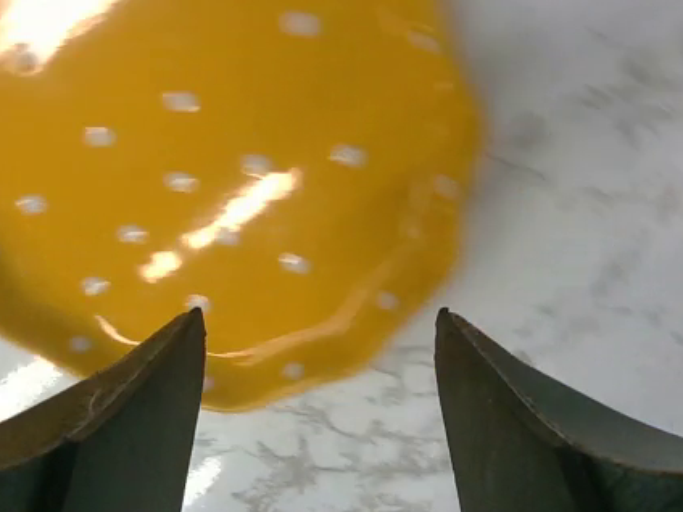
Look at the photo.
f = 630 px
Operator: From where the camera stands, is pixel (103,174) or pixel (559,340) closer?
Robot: pixel (103,174)
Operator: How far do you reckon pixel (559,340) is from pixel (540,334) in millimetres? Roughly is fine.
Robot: 9 mm
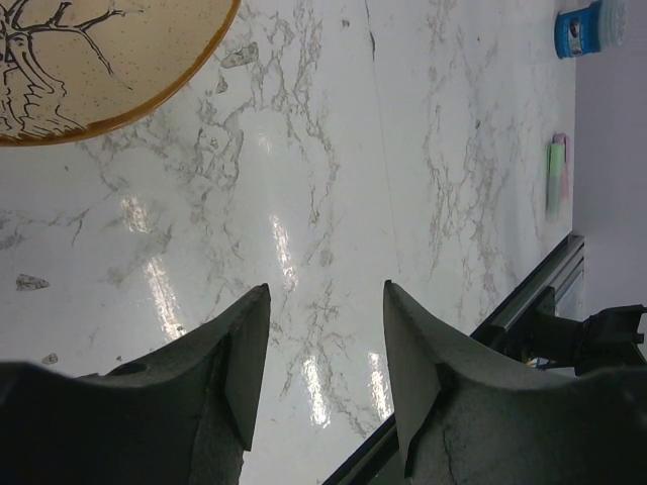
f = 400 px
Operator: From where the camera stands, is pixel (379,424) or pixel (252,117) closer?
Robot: pixel (252,117)
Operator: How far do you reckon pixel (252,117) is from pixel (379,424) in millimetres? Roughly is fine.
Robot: 272 mm
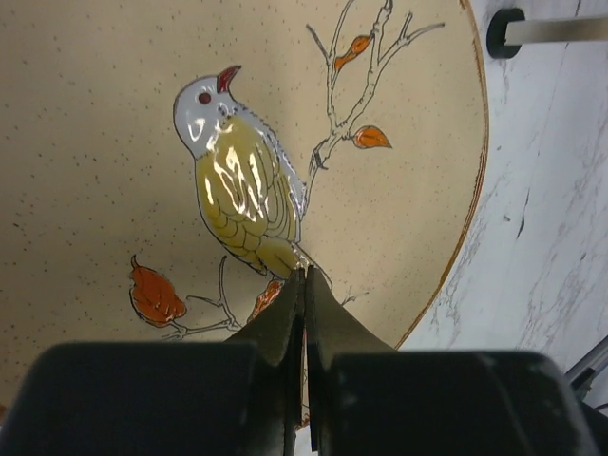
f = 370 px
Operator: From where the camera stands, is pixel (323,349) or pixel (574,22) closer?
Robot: pixel (323,349)
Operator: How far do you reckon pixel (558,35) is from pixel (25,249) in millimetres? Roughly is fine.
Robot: 221 mm
